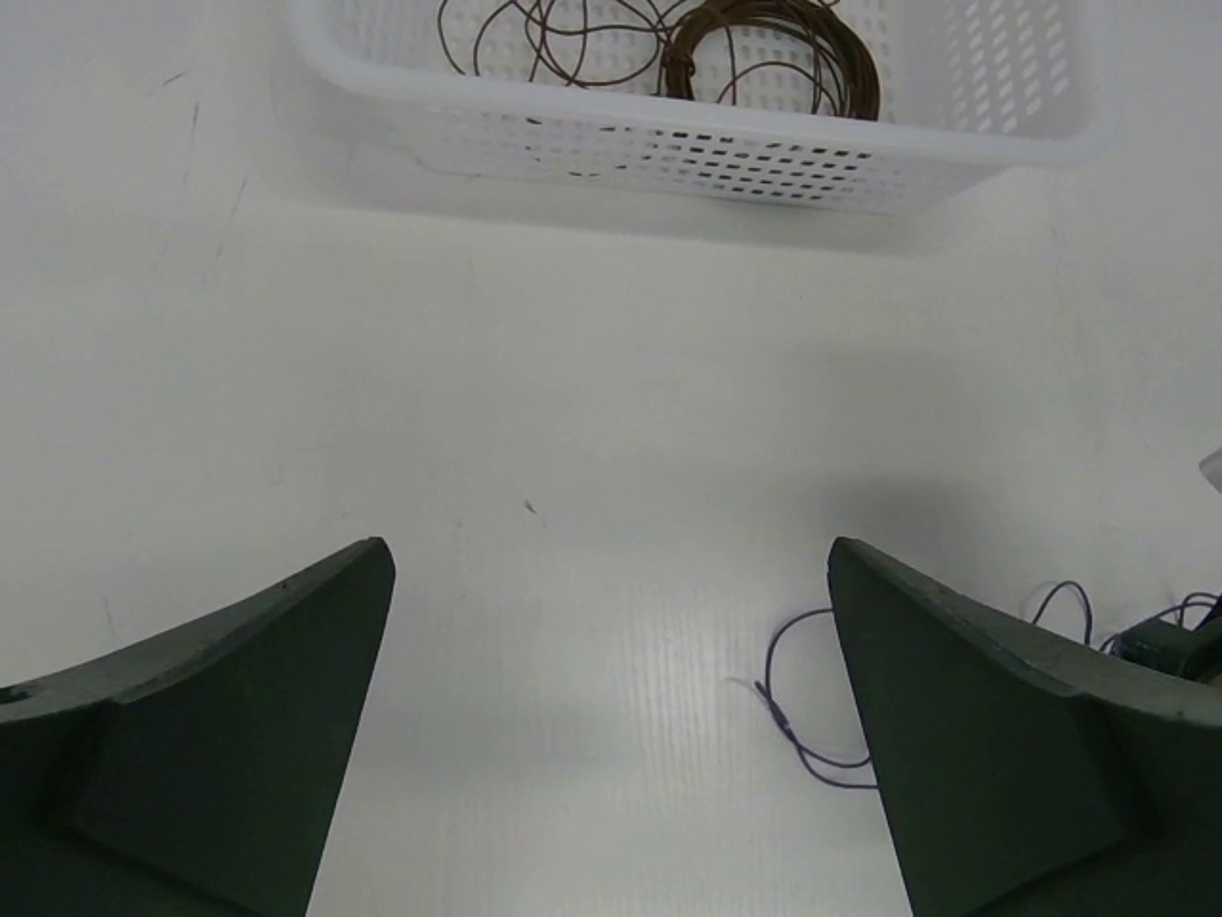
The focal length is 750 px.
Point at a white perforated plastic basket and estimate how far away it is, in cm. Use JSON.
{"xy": [995, 85], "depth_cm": 37.6}
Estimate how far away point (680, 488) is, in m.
0.365
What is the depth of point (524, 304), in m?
0.377
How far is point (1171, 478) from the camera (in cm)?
40.1
